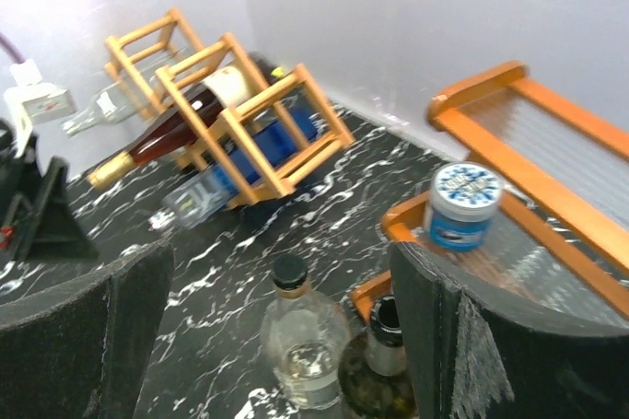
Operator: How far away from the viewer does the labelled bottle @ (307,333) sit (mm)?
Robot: 355 mm
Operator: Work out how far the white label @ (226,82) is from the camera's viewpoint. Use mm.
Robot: 614 mm
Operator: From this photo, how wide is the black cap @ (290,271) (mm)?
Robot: 26 mm
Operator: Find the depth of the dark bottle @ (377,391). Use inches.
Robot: 11.2 in
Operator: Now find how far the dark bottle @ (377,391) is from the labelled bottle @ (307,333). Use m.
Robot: 0.088 m
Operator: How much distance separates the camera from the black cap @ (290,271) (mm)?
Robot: 302 mm
